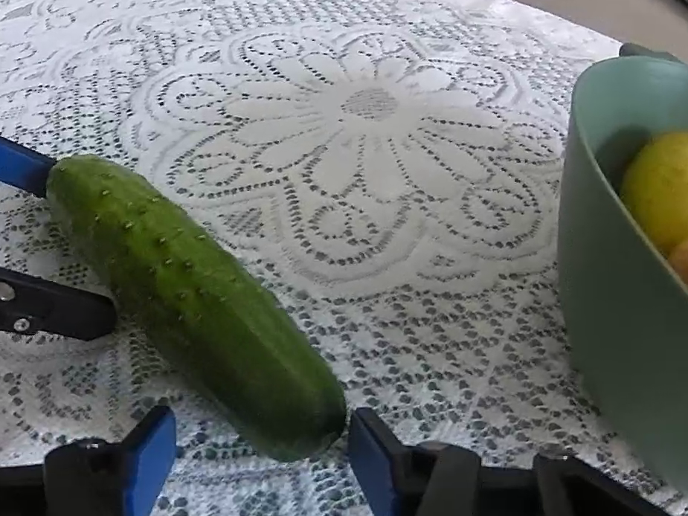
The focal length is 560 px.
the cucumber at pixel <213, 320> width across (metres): 0.032
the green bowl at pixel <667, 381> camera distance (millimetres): 111
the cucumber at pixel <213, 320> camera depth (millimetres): 139
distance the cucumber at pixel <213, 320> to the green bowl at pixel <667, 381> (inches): 4.6
